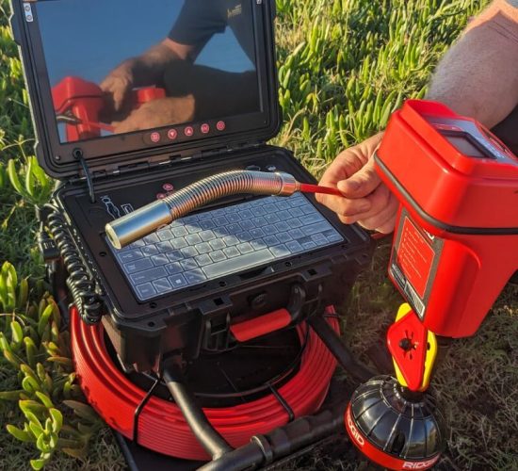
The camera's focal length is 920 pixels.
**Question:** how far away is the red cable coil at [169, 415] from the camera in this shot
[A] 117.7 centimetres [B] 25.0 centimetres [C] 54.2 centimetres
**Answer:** [A]

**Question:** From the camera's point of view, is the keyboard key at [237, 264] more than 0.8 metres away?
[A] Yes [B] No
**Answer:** [A]

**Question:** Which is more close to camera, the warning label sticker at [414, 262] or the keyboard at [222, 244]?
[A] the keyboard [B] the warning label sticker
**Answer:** [B]

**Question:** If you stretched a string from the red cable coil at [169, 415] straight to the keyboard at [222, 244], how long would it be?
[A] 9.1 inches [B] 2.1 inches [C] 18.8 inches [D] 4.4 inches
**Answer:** [A]

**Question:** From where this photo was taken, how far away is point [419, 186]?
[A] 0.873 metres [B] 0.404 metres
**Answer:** [A]

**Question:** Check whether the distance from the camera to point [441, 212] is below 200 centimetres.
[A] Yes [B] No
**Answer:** [A]

